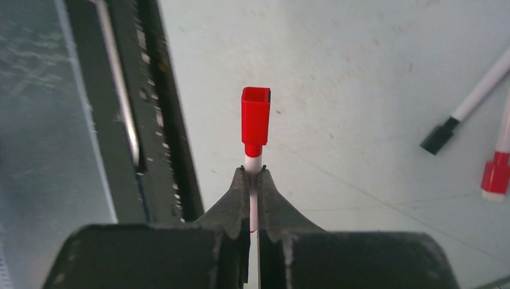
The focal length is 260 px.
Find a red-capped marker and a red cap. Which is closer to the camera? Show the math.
Red-capped marker: at (496, 174), depth ≈ 20.4 cm
Red cap: at (255, 99), depth ≈ 11.2 cm
Comparison: 11.2 < 20.4
Closer: red cap
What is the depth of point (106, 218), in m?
0.389
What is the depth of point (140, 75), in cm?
32.7
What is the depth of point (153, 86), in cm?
32.4
